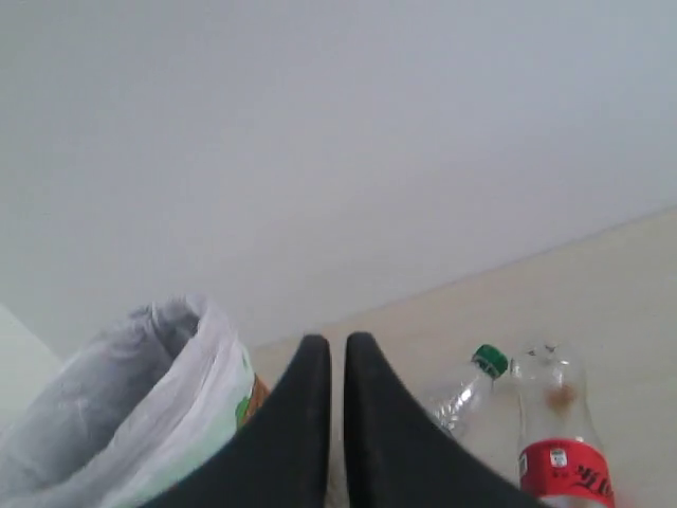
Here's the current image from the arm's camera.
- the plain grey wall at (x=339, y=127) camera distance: 62.2 cm
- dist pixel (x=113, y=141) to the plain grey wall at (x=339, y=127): 29.1 cm
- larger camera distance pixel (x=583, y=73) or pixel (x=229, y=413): pixel (x=583, y=73)
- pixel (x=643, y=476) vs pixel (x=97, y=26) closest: pixel (x=643, y=476)
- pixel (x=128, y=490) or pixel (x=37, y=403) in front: pixel (x=128, y=490)
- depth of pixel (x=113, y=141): 66.9 cm
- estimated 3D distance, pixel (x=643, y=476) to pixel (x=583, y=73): 38.4 cm
